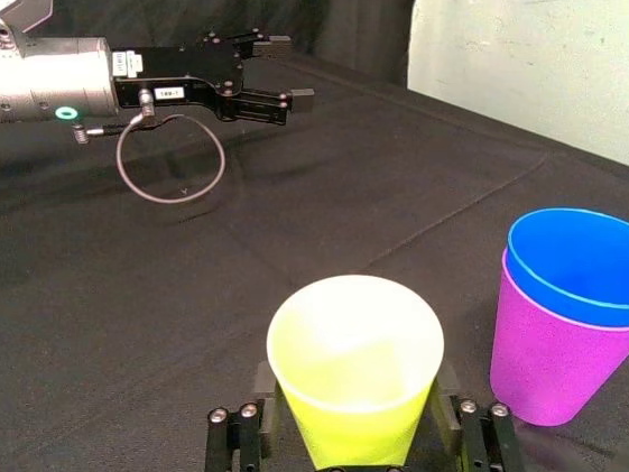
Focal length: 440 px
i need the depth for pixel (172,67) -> 33.9 cm.
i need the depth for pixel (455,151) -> 45.7 cm.
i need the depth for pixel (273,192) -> 40.4 cm.
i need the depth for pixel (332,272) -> 31.3 cm.
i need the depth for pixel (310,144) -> 48.4 cm.
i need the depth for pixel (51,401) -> 23.8 cm.
